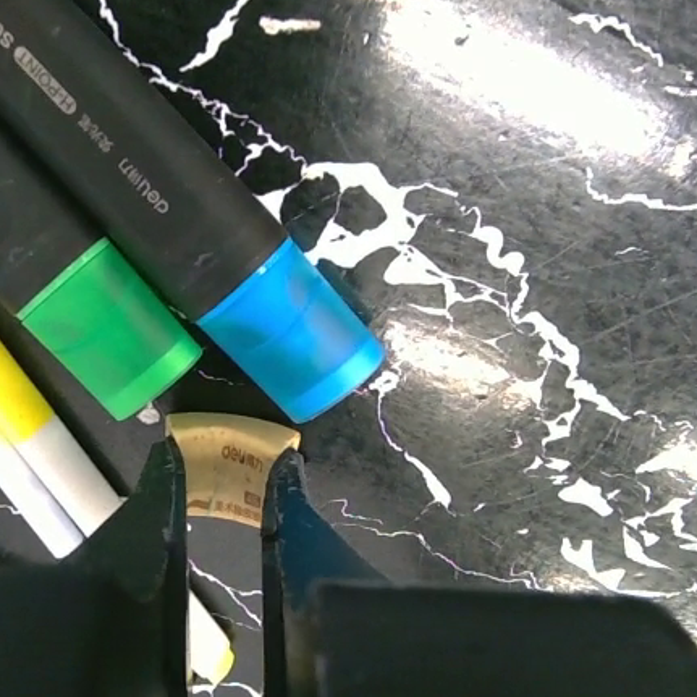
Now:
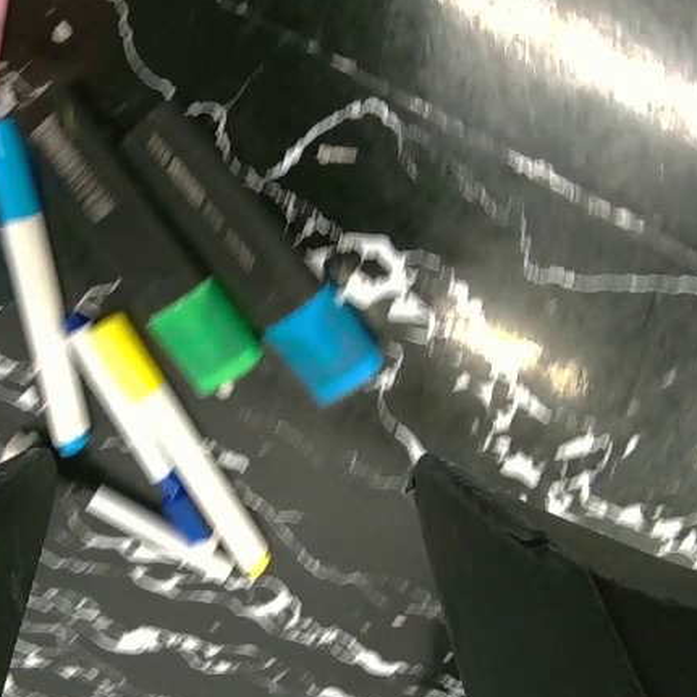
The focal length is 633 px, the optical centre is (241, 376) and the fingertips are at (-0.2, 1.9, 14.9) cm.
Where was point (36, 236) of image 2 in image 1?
out of view
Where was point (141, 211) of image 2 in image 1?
out of view
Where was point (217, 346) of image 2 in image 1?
[128, 346]
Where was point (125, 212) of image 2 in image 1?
out of view
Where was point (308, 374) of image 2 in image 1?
[270, 378]
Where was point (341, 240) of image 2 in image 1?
[304, 175]
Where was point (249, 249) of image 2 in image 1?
[158, 192]
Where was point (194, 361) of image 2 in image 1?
[96, 370]
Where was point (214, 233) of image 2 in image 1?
[100, 160]
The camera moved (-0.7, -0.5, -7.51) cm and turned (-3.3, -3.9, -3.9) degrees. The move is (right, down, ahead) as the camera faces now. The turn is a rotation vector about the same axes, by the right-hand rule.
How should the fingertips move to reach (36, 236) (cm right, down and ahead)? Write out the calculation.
Same point in image 1: out of view, so can't triangulate
Depth by eye ≈ 20.9 cm
Right of the camera = (x − centre x) × depth ÷ focal length = (36 − 241) × 20.9 ÷ 633 = -6.8 cm
Down from the camera = (y − centre y) × depth ÷ focal length = (236 − 376) × 20.9 ÷ 633 = -4.6 cm
From the fingertips = (right, down, depth) − fingertips = (-6.8, -4.6, 20.9) − (-0.2, 1.9, 14.9) = (-6.6, -6.5, 6.0) cm
Between the fingers? no
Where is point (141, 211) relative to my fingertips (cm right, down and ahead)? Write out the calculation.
Same point in image 1: out of view, so can't triangulate
Depth by eye ≈ 19.4 cm
Right of the camera = (x − centre x) × depth ÷ focal length = (141 − 241) × 19.4 ÷ 633 = -3.1 cm
Down from the camera = (y − centre y) × depth ÷ focal length = (211 − 376) × 19.4 ÷ 633 = -5.1 cm
From the fingertips = (right, down, depth) − fingertips = (-3.1, -5.1, 19.4) − (-0.2, 1.9, 14.9) = (-2.9, -7.0, 4.5) cm
Between the fingers? no
